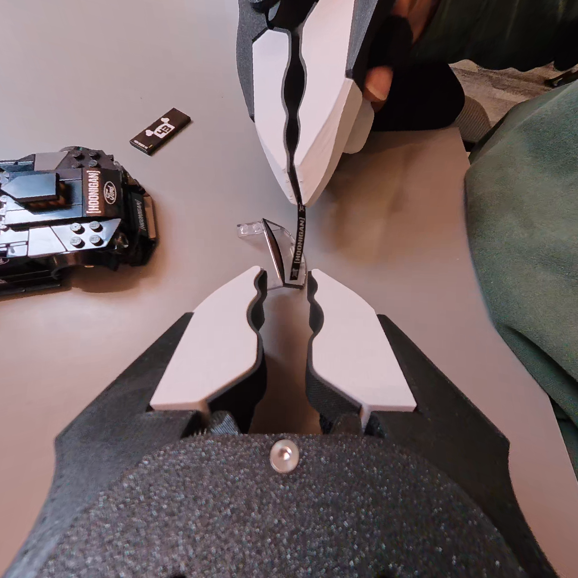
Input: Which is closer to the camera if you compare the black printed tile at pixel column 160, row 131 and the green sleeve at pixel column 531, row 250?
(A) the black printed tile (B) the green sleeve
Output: (B)
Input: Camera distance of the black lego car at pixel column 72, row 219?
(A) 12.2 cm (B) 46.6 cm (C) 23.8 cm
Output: (A)
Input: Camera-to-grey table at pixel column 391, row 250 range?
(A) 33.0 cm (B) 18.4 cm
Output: (B)
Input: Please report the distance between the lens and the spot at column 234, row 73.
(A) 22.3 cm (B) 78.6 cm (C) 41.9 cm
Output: (A)
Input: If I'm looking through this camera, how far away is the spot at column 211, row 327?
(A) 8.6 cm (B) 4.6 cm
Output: (A)
